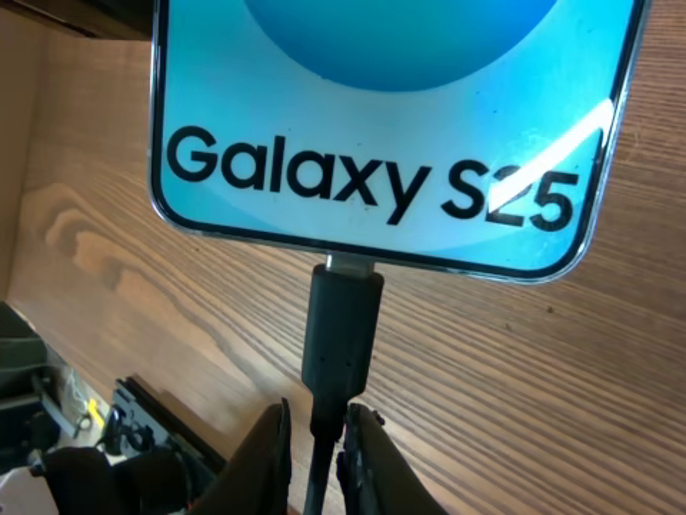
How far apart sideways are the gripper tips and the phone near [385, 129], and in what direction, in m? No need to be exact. 0.01 m right.
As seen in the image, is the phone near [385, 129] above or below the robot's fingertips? Above.
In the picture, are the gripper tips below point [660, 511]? No.
